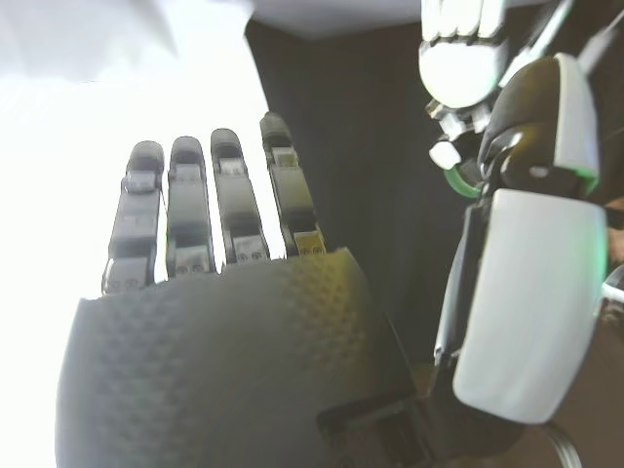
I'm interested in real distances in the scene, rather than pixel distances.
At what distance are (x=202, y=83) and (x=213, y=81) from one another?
0.068 ft

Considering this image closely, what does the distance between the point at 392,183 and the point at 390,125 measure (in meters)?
0.136

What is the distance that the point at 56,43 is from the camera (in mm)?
303

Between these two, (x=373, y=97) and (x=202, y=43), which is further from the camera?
(x=373, y=97)

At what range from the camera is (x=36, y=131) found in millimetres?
309

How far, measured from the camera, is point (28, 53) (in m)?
0.286

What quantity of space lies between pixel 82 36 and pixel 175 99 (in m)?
0.126

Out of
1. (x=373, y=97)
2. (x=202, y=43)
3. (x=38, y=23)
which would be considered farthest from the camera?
(x=373, y=97)

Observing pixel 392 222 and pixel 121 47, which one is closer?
pixel 121 47

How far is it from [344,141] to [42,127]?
570 millimetres

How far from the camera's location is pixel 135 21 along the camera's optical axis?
0.362m

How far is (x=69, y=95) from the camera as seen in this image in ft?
1.070

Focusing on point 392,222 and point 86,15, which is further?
point 392,222

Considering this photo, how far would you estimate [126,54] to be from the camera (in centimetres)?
36.3

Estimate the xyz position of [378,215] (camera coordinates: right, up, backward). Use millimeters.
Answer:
(160, 86, -765)

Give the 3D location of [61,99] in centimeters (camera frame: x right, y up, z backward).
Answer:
(-27.5, 16.5, -32.1)

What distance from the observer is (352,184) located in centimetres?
75.1

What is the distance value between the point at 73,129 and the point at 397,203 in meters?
0.638

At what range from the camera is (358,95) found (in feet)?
2.349

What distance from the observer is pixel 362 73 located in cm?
70.9

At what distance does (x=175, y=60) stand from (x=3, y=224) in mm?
292

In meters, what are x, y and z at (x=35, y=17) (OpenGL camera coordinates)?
(-0.277, 0.234, -0.284)

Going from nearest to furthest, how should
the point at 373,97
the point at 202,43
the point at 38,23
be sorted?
the point at 38,23 → the point at 202,43 → the point at 373,97
